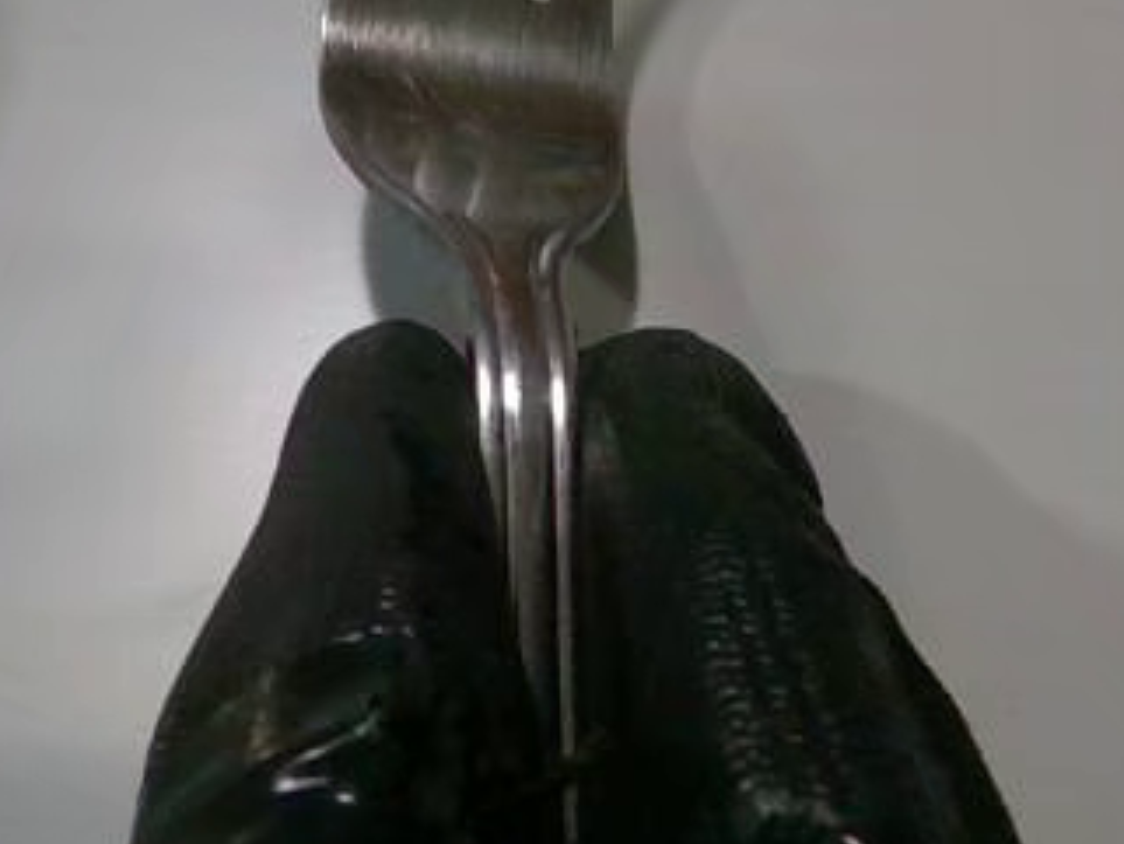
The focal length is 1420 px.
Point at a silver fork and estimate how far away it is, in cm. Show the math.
Pixel: (467, 89)
Edge pixels: (332, 139), (623, 146)
Size in pixels = √((623 - 332)² + (146 - 139)²) = 291 px
True size ≈ 2.3 cm
Distance from the camera = focal length × true size / size in pixels = 1420 × 2.3 / 291 = 11.2 cm
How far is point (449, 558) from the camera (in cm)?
7.1
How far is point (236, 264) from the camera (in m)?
0.122
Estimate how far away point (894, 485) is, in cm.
10.6
